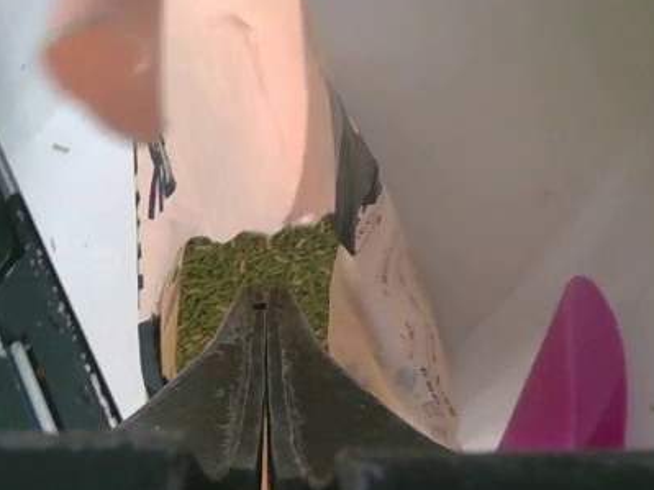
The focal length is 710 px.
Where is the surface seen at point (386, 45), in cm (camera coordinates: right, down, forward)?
(2.7, -9.3, 32.8)

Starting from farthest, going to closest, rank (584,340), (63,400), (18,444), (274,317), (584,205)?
(63,400), (584,205), (584,340), (274,317), (18,444)

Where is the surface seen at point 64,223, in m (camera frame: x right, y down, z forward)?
(-0.168, -0.014, 0.440)

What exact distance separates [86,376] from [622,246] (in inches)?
11.92

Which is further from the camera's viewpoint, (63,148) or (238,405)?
(63,148)

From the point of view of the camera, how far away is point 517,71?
29.7 centimetres

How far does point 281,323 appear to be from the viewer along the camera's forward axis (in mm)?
120

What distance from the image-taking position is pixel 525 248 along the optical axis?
0.292m

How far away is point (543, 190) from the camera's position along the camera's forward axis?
0.289m

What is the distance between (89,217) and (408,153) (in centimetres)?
21.4

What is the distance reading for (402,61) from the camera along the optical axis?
1.063 ft

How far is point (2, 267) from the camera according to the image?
45.8 centimetres

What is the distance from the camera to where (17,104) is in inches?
18.66

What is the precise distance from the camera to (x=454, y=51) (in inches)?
12.26

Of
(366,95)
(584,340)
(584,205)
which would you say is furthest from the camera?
(366,95)

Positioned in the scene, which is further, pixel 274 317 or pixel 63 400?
pixel 63 400

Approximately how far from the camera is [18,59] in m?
0.476

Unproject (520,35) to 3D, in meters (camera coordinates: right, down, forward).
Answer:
(0.080, -0.087, 0.297)

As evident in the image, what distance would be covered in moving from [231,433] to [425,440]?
0.068ft

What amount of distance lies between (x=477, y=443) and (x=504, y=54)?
0.531ft

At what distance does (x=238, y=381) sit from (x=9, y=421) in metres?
0.415

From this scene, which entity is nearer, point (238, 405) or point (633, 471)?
point (633, 471)
